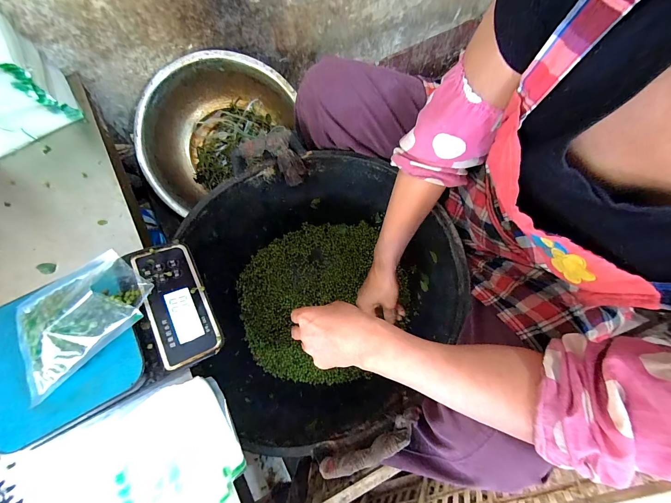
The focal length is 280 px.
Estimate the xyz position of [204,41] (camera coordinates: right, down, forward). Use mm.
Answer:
(-253, -405, 546)

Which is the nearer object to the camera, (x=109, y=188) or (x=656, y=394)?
(x=656, y=394)

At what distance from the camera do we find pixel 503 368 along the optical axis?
0.256 meters

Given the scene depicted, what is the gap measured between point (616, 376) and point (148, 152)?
2.435 feet

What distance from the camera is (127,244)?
14.98 inches

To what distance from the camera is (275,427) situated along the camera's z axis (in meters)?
0.420

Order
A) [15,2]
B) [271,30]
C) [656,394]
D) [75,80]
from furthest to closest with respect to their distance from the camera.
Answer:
[271,30]
[75,80]
[15,2]
[656,394]

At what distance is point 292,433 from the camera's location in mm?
411

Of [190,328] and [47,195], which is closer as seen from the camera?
[190,328]

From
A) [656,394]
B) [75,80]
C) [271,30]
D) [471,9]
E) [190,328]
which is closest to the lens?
[656,394]

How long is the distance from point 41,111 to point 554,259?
684 mm

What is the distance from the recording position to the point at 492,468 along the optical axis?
0.897ft

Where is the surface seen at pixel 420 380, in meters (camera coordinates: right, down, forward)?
(0.079, 0.121, 0.265)

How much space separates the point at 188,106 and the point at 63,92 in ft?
0.738

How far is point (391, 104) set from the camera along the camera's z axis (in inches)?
17.50

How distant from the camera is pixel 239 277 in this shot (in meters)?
0.598

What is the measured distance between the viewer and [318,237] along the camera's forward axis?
0.643 metres

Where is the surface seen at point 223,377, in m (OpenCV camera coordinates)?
(-0.193, 0.218, 0.490)

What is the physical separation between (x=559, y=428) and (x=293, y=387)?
40.2 cm

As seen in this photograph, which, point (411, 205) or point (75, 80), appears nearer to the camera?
point (411, 205)

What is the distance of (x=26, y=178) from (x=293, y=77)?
1.884ft

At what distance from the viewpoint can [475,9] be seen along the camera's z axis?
85.9 cm

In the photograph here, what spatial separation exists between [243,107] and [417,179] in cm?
49.9
